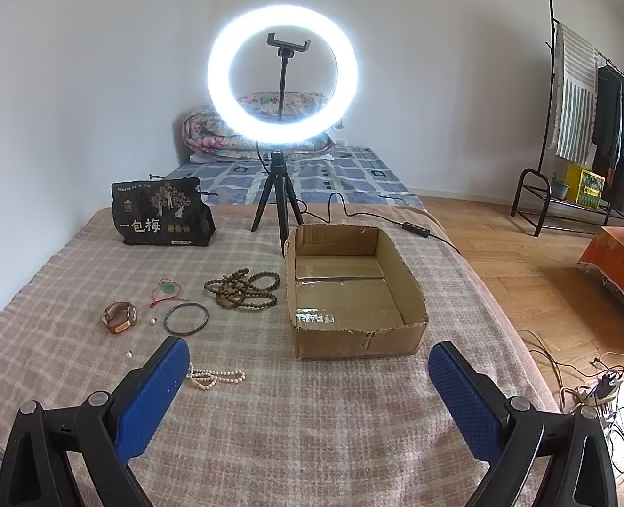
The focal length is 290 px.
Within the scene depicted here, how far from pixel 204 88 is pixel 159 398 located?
181.9 centimetres

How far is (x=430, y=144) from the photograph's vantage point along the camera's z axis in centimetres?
174.0

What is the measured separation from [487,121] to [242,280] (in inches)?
79.47

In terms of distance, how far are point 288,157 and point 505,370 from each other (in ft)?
4.049

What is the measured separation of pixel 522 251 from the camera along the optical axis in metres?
1.284

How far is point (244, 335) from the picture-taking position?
378 mm

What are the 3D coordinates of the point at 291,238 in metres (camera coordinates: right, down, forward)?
(-0.035, -0.026, 0.500)

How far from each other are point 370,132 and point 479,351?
1.654 m

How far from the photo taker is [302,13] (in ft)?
1.162

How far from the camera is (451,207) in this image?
5.812 feet

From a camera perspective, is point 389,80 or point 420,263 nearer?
point 420,263

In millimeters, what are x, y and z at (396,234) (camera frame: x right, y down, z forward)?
(195, -43, 649)

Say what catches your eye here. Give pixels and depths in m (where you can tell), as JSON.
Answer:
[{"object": "empty cardboard box", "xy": [351, 285], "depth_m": 0.474}, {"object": "power strip", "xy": [601, 390]}, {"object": "tripod", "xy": [281, 78]}]

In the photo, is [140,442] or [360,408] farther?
[360,408]

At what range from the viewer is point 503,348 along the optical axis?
1.131 feet

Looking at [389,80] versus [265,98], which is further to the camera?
[389,80]

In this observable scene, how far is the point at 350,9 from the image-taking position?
128.9 cm

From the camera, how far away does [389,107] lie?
5.340ft
